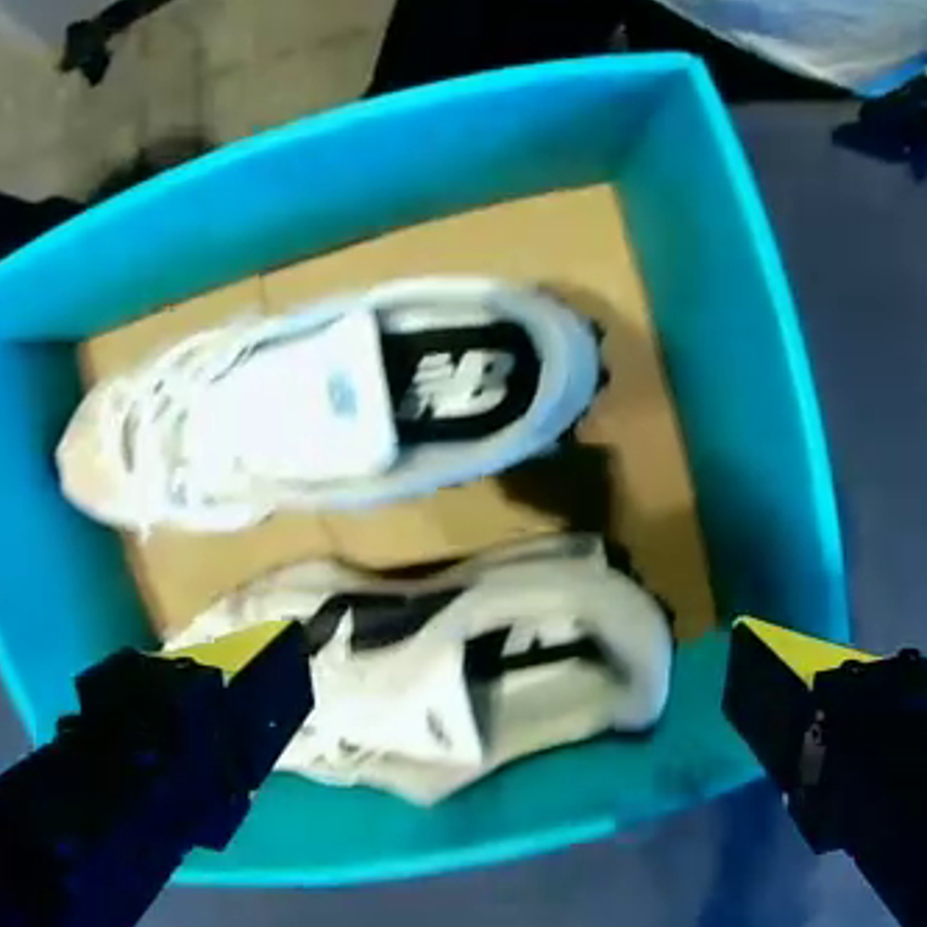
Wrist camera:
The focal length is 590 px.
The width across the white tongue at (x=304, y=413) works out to 5.6 cm.
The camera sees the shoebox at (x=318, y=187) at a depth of 22.6 cm.
